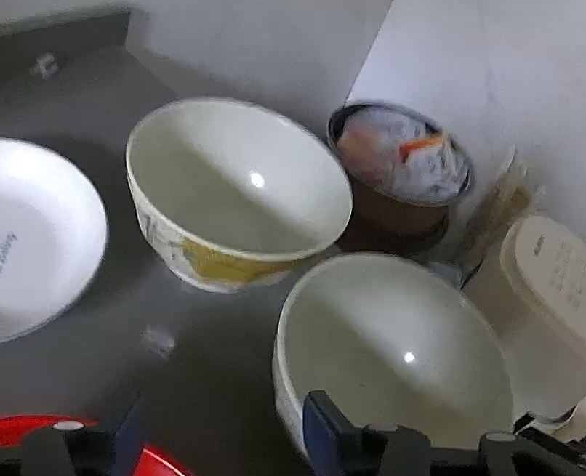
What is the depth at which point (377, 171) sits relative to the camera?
0.79 meters

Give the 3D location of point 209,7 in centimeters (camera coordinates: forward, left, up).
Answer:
(63.1, 9.8, 29.0)

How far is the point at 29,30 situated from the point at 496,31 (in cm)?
71.6

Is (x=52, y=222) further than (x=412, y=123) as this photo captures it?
No

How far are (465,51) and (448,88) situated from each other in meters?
0.08

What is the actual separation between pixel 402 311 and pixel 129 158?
202 millimetres

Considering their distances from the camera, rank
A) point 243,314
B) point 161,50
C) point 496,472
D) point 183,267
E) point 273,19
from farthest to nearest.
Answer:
1. point 273,19
2. point 161,50
3. point 243,314
4. point 183,267
5. point 496,472

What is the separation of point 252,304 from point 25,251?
0.538 feet

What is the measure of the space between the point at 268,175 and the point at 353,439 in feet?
1.08

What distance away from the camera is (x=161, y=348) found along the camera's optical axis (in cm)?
33.4

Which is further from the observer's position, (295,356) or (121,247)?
(121,247)

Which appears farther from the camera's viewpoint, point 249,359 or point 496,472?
point 249,359

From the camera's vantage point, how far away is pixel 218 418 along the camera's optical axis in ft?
1.04

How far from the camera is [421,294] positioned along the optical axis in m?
0.35

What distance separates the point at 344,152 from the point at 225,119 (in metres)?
0.42

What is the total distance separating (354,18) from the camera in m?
0.89

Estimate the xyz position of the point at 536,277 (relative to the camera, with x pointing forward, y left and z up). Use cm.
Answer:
(53.8, -26.2, -3.7)

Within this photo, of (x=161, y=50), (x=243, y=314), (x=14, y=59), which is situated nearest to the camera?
(x=243, y=314)

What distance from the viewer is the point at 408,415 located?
0.34 m

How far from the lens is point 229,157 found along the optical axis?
16.58 inches

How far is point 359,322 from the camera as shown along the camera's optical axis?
350 millimetres

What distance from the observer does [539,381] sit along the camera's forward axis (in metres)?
0.54

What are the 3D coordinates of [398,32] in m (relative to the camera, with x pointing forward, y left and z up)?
(0.947, -0.201, 0.381)
